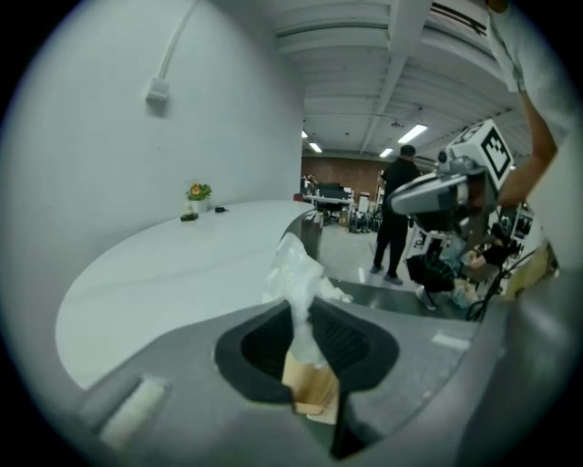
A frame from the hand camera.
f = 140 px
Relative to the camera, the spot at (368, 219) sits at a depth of 3.21 meters.
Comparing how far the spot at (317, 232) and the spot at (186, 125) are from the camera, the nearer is the spot at (186, 125).
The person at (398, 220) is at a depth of 1.29 meters.
